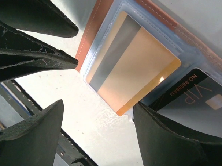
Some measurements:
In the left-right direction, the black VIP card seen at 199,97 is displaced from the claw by seven centimetres to the right.
